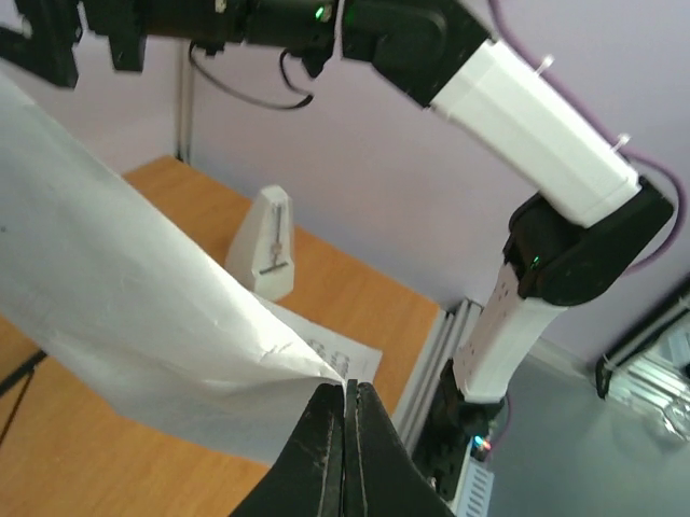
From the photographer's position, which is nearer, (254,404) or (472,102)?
(254,404)

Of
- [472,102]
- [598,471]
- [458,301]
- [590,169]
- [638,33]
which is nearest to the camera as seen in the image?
[472,102]

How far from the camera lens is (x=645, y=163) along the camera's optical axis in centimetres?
61.4

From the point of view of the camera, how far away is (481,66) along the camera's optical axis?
0.251 metres

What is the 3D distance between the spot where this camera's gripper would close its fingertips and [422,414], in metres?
0.621

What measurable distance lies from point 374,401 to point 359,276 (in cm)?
77.0

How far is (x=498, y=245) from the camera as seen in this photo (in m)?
0.792

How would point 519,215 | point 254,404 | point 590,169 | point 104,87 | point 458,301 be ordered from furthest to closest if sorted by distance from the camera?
point 458,301, point 104,87, point 519,215, point 590,169, point 254,404

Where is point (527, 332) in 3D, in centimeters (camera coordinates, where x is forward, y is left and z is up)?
(43.6, -19.3, -8.0)

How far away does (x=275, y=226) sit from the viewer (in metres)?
0.661

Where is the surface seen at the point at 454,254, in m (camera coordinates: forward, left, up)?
(0.844, -0.226, 0.001)

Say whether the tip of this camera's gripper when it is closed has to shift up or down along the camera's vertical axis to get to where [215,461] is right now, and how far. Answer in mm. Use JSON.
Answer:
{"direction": "down", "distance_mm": 228}

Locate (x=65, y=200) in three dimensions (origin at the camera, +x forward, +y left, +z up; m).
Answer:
(0.146, 0.096, 0.019)

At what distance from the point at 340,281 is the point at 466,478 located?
39.5cm

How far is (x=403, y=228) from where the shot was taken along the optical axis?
33.93 inches

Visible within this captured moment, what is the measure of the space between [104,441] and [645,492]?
80.3 centimetres

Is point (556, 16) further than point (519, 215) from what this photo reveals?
Yes

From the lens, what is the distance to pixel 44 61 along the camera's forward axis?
7.39 inches

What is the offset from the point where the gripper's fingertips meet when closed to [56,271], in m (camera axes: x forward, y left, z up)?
(0.050, 0.100, 0.028)

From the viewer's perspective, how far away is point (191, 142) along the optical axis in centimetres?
98.7

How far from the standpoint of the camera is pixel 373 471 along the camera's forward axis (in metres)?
0.058

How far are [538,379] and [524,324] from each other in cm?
42.6

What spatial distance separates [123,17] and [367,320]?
25.15 inches

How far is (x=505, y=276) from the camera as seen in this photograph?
0.438 meters

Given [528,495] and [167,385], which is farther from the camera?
[528,495]

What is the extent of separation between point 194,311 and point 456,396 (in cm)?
47.4

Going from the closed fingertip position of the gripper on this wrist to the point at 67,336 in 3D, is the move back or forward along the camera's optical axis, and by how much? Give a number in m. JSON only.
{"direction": "forward", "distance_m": 0.053}
